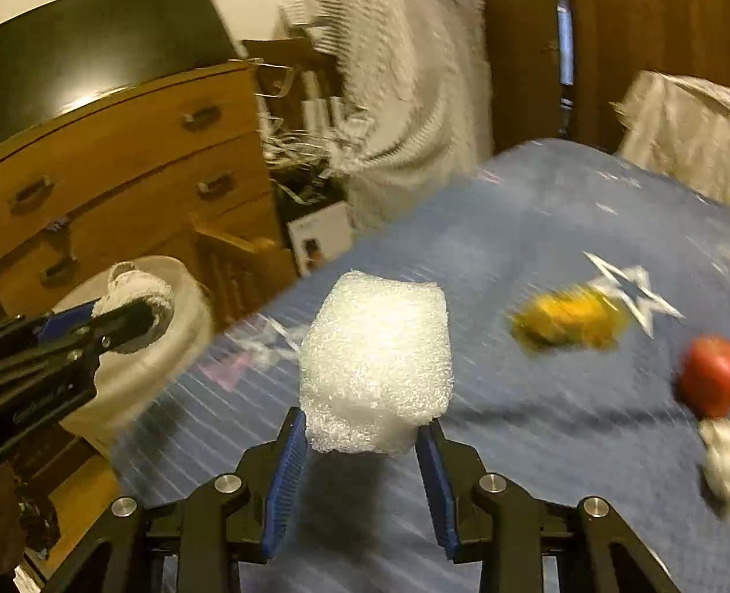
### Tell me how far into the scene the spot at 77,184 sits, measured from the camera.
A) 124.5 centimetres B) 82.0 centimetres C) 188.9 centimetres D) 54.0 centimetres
D

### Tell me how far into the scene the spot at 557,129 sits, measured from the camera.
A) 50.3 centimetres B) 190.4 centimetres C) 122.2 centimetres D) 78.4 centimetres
B

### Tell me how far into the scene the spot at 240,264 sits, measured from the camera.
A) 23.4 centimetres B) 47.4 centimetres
B

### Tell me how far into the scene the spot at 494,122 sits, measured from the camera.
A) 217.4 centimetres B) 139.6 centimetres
A

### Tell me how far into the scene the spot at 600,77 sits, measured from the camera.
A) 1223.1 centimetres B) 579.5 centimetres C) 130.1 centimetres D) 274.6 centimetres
C

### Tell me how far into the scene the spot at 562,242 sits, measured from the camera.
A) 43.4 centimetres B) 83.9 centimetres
A

